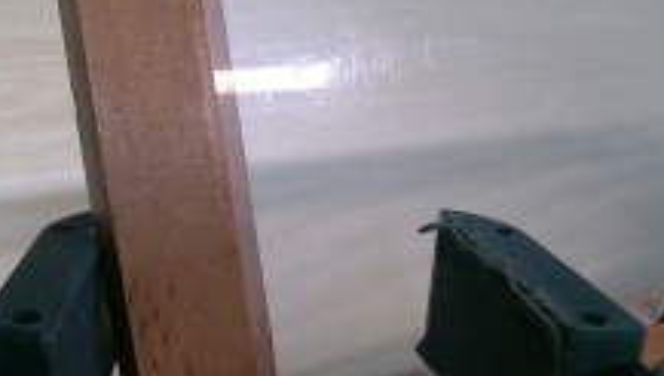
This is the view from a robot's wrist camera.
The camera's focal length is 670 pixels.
point (209,194) depth (from camera) (cm) ... 8.3
farther object (point (126,56) | point (552,117)) ... point (552,117)
dist point (117,102) to point (126,56) (cm) ... 0.6
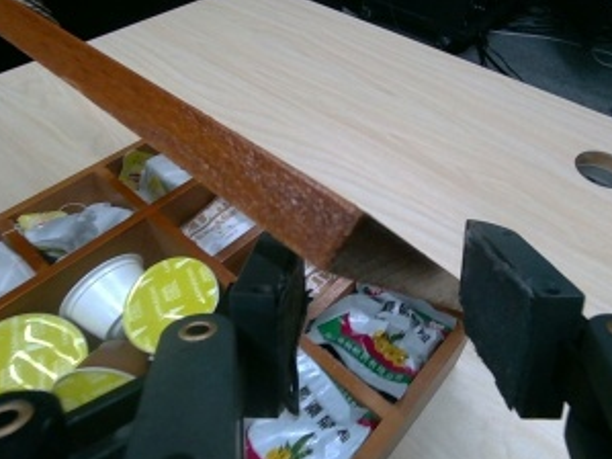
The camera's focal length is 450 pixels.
the box at (404,410) depth (from camera) (cm) ... 19.3
farther object (point (400,7) | point (598,19)) ... point (400,7)
dist the box at (404,410) to point (400,7) (cm) ... 182.9
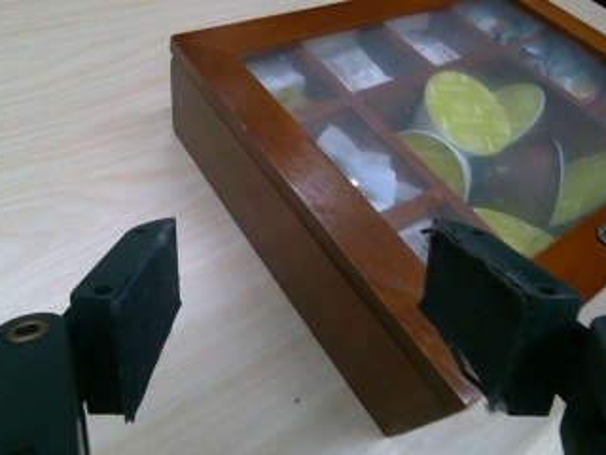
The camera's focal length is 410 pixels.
the box at (313,247) depth (from camera) (cm) ... 15.8
farther object (point (550,327) | point (377,226)) ... point (377,226)
dist the box at (313,247) to point (356,72) (cm) ... 11.2
